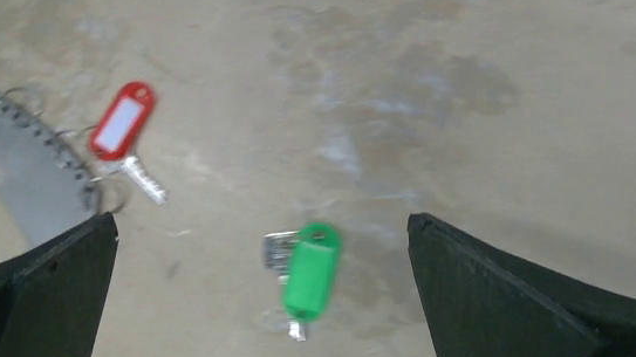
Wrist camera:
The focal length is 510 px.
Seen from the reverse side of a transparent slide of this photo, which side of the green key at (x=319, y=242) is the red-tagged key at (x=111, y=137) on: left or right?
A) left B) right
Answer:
B) right
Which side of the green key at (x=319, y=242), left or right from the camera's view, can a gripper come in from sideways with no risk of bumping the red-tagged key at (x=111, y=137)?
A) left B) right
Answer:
B) right
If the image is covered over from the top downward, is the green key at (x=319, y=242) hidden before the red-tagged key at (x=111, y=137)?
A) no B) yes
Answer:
A) no
